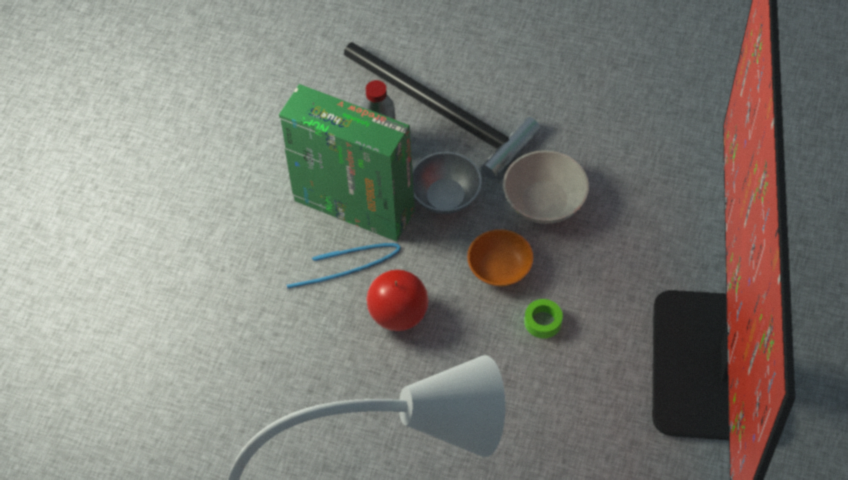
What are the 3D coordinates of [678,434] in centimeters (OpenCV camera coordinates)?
(33.2, 25.3, 199.4)

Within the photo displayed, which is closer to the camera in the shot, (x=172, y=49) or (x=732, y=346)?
(x=732, y=346)

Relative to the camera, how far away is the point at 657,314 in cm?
209.1

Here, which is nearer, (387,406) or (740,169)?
(387,406)

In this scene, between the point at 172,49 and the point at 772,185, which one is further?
the point at 172,49

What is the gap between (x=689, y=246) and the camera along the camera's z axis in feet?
7.088

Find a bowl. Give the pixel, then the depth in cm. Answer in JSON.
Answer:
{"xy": [545, 186], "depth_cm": 221.7}

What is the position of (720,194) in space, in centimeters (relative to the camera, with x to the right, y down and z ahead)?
(42.7, -6.6, 220.7)

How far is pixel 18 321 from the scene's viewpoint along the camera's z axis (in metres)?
2.123

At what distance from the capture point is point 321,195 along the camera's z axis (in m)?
2.169

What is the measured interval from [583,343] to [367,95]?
1.502ft

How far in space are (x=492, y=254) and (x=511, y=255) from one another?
0.027 metres

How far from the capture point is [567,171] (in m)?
2.210

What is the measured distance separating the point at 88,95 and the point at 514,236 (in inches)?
27.54

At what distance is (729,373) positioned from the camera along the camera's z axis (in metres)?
1.886

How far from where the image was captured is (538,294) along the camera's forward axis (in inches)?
83.63

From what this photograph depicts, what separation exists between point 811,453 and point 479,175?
0.598 m

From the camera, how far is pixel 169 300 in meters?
2.135
